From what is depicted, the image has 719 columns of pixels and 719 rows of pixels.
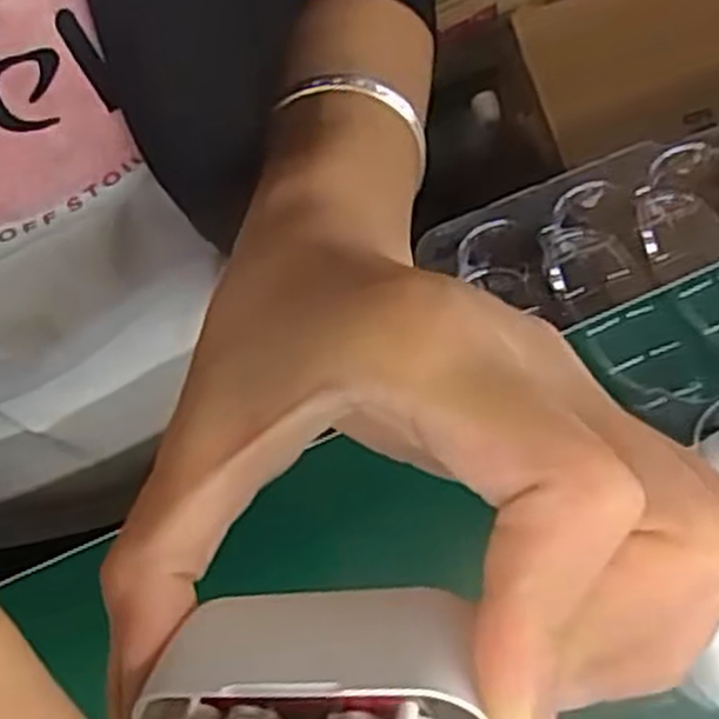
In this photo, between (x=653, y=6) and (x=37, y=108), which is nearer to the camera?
(x=37, y=108)

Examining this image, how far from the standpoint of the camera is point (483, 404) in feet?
0.501

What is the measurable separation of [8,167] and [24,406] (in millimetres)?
112

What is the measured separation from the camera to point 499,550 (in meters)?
0.149

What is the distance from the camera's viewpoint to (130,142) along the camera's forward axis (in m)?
0.270

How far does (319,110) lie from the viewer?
0.289 meters

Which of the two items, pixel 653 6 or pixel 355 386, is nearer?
pixel 355 386

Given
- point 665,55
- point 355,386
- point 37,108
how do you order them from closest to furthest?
point 355,386, point 37,108, point 665,55

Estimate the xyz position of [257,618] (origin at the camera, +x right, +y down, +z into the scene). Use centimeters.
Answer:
(-2.0, 4.9, 17.1)

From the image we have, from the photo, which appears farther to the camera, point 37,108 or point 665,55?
point 665,55

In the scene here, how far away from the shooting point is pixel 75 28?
23.2 centimetres

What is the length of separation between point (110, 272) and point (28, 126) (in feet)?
0.290

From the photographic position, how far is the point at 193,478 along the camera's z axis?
18.0 centimetres

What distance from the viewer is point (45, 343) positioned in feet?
1.060

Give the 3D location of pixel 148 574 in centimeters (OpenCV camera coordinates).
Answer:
(-4.1, 4.2, 17.2)

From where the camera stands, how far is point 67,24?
0.229 metres

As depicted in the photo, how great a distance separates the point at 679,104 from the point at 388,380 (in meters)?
0.647

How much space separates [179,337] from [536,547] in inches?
9.65

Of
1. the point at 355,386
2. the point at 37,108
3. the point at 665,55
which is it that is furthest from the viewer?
the point at 665,55

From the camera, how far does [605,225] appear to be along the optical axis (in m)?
0.311

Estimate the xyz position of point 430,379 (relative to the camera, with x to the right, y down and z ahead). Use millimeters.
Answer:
(11, 4, 157)
